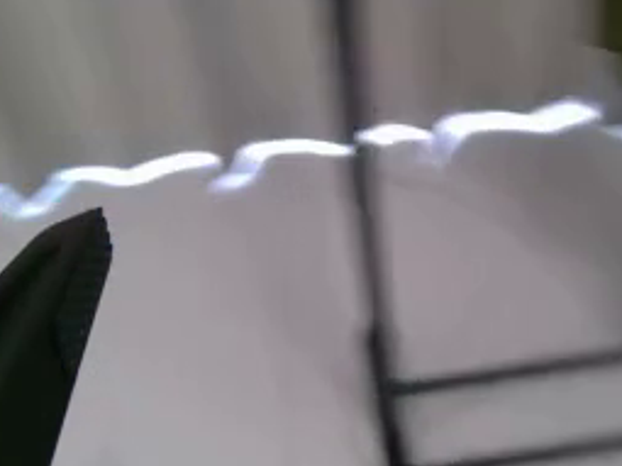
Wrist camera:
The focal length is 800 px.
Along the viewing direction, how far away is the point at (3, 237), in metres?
Its depth is about 1.539 m.
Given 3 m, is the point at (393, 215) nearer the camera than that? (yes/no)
yes
